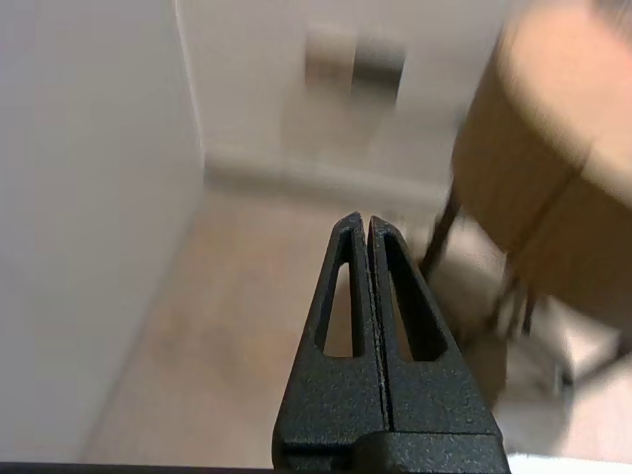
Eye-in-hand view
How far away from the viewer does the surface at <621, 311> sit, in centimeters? 38 centimeters
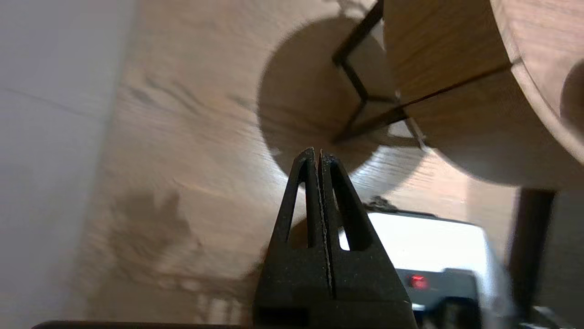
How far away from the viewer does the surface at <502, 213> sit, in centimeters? 92 centimeters
